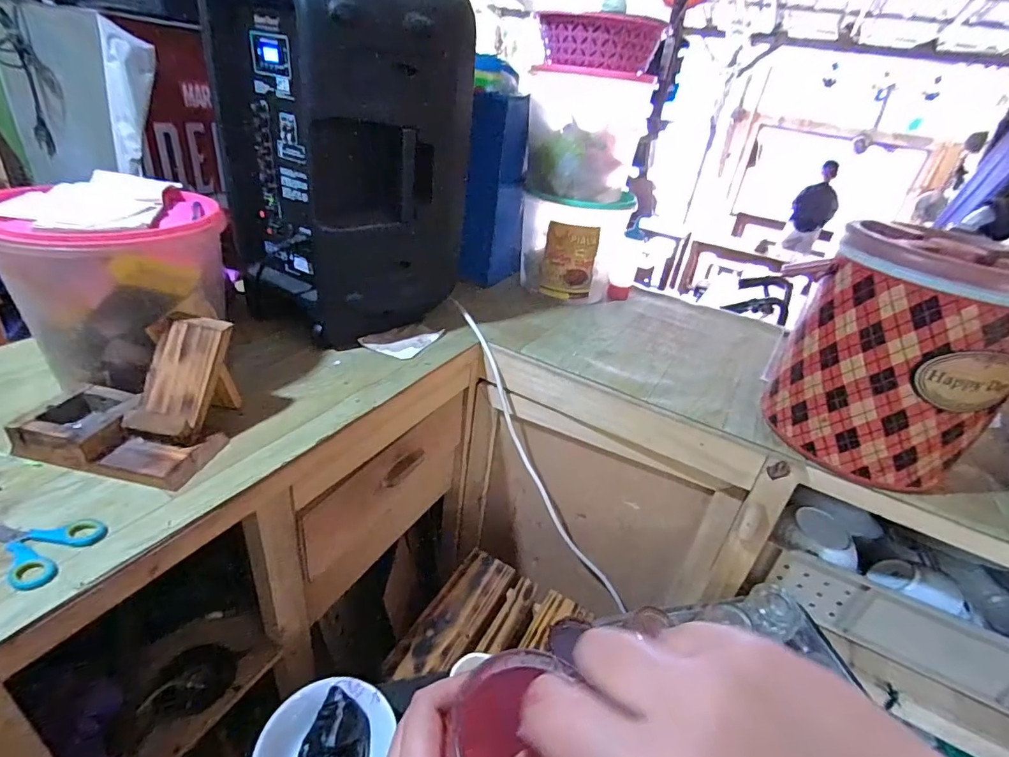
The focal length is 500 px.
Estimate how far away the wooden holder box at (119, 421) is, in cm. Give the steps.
Edges: (23, 458), (226, 320)
Actual size ≈ 29.7 cm
Apparent size = √((226 - 23)² + (458 - 320)²) = 245 px
Distance = focal length × actual size / apparent size = 500 × 29.7 / 245 = 60.6 cm
